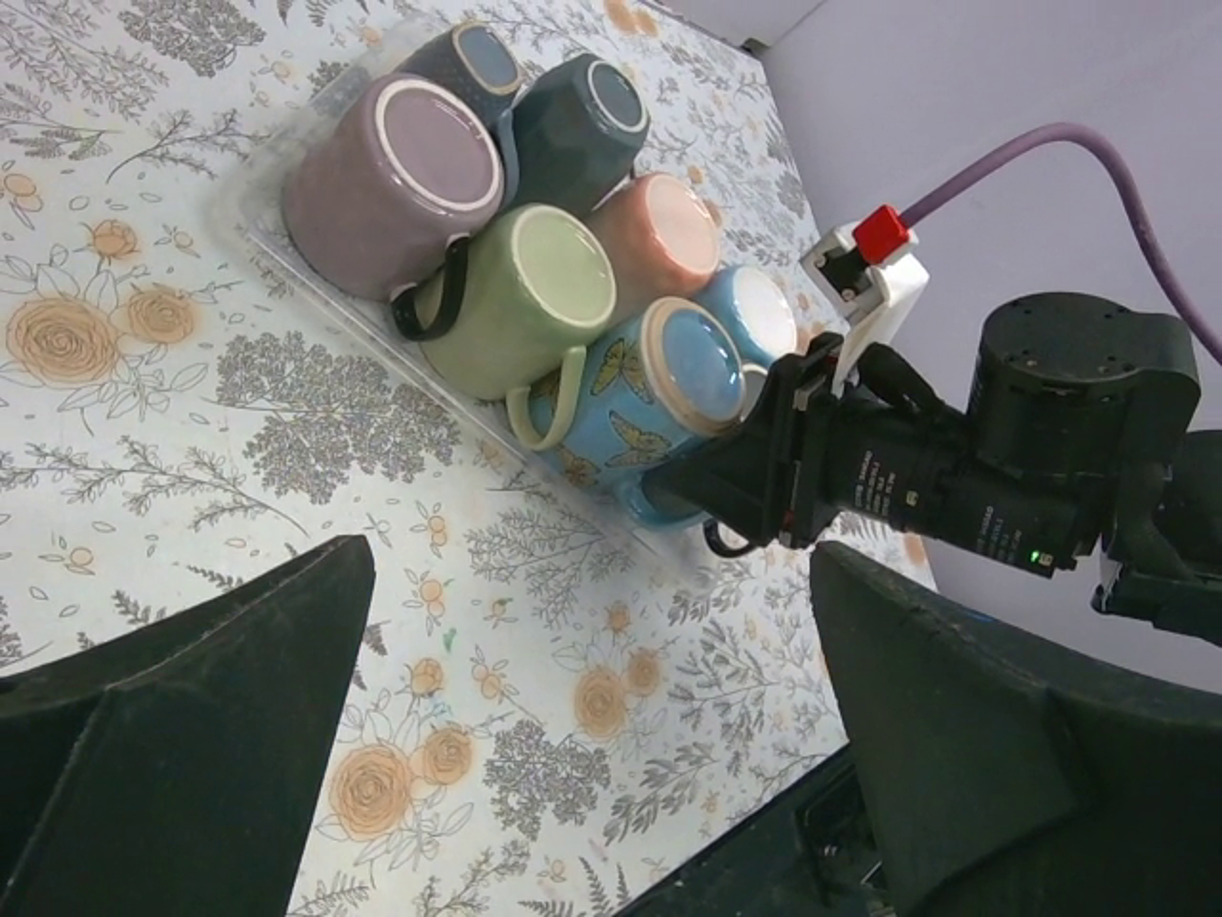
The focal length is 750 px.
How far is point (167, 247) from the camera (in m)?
0.352
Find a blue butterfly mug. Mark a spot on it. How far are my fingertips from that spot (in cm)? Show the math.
Where the fingertips would meet: pixel (589, 556), depth ≈ 14.9 cm
Blue butterfly mug: pixel (663, 390), depth ≈ 38.8 cm
Ahead = object depth - fingertip depth = 38.8 - 14.9 = 23.9 cm
Right of the fingertips ≈ 3.6 cm
Down from the fingertips ≈ -5.7 cm
Distance = √(ahead² + right² + down²) = √(23.9² + 3.6² + (-5.7)²) = 24.8 cm
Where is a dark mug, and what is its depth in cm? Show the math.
Location: (579, 132)
Opposite edges: (513, 126), (644, 143)
Span in the image = √((644 - 513)² + (143 - 126)²) = 132 px
Actual span ≈ 7.8 cm
Depth = focal length × actual span / span in the image = 750 × 7.8 / 132 = 44.3 cm
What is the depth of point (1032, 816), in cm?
7.4
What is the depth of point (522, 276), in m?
0.378
